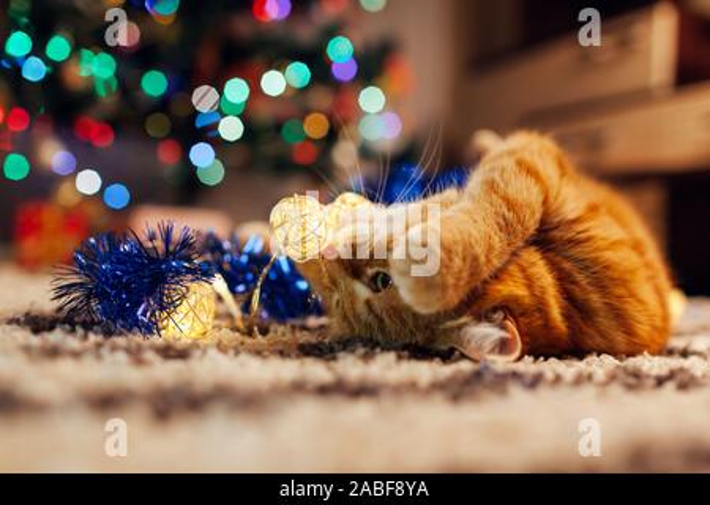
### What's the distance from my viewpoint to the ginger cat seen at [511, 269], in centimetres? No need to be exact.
79 centimetres

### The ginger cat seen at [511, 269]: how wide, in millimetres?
178 millimetres

